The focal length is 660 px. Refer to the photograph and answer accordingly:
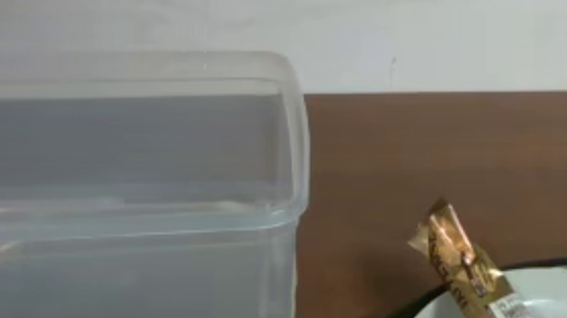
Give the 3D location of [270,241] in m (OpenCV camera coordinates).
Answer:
(-0.004, 0.033, 0.266)

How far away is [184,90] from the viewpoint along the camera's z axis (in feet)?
1.420

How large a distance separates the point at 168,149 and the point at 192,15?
184 millimetres

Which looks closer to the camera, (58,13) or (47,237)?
(47,237)

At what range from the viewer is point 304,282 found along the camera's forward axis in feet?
1.274

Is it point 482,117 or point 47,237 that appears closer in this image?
point 47,237

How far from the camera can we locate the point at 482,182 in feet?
1.586

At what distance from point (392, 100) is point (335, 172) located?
144mm

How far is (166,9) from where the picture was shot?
591 millimetres

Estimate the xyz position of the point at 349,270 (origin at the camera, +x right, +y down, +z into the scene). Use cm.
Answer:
(4.1, 6.7, 39.7)

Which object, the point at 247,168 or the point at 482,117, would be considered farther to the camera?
the point at 482,117

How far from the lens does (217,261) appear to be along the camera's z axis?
0.888ft

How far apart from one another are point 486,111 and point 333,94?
0.144 meters

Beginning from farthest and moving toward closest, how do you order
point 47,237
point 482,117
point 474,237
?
point 482,117 → point 474,237 → point 47,237

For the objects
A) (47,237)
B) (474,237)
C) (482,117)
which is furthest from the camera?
(482,117)

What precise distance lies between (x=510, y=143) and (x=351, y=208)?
170 millimetres

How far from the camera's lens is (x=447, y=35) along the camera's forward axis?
1.990 ft

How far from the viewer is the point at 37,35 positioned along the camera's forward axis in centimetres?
59.8

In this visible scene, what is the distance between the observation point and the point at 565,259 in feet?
1.175

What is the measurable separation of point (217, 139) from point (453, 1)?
27.9cm

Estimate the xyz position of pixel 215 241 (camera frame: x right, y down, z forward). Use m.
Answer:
(-0.025, 0.032, 0.263)

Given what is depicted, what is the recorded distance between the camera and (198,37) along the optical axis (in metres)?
0.604

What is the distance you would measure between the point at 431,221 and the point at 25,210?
0.269 m
